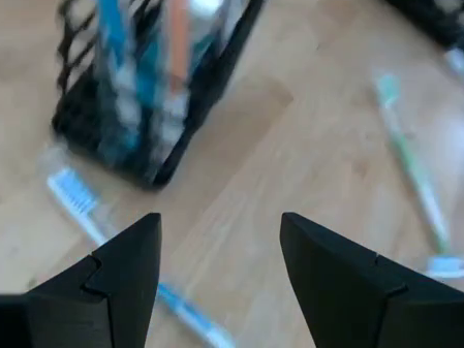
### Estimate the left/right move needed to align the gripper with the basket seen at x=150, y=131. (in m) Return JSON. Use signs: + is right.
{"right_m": -0.031}

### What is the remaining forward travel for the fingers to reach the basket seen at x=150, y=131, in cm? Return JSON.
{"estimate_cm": 8.3}

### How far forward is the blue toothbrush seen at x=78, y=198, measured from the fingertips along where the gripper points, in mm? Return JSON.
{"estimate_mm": 79}

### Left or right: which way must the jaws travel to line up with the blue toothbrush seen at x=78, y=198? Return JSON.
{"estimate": "left"}

